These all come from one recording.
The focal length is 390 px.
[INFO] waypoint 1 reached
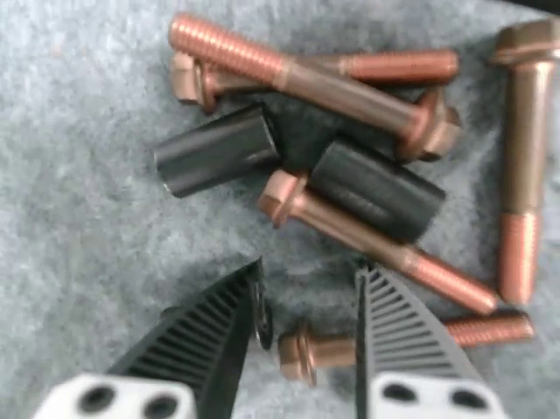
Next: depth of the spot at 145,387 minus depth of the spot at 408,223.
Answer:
-3.2cm.
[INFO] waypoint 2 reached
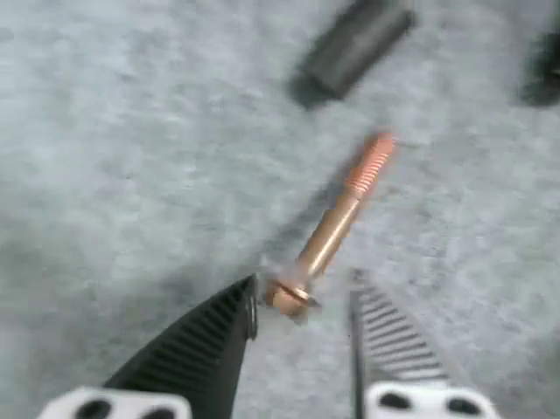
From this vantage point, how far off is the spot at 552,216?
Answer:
14.7cm.
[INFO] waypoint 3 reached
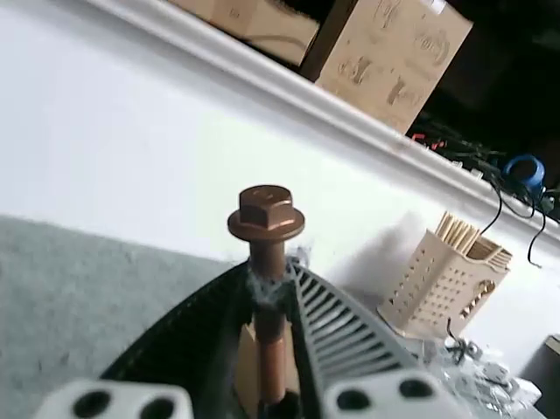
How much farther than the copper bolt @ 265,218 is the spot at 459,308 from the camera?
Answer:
51.5cm.
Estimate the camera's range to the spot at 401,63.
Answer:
56.3cm.
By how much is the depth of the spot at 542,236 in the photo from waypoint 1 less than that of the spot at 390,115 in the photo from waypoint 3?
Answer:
48.1cm.
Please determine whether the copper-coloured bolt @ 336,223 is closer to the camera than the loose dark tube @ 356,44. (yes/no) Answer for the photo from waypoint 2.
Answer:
No.
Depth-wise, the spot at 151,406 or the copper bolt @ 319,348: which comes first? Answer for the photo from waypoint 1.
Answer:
The spot at 151,406.
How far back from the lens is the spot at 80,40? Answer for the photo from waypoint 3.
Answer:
37.5cm.
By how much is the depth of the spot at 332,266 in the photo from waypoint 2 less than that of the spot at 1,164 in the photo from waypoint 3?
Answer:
23.2cm.
